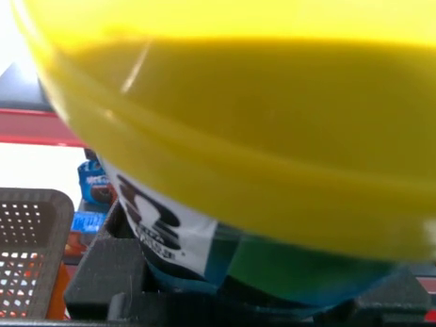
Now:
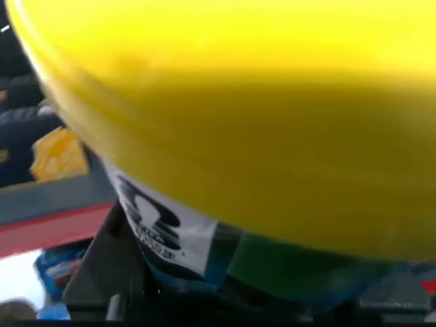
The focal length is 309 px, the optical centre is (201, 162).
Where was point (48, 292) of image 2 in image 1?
[83, 199]
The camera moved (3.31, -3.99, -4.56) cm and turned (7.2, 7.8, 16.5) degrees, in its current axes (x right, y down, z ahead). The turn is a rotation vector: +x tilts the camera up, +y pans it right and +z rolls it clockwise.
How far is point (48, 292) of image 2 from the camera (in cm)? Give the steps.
Same point in image 1: (83, 199)
Lens distortion: small
Without the rotation = (83, 199) rotated by (-7.2, -7.8, -16.5) degrees = (51, 284)
Parallax in y = 284 - 292 = -8 px, too small to triangulate
Estimated depth ≈ 72.6 cm
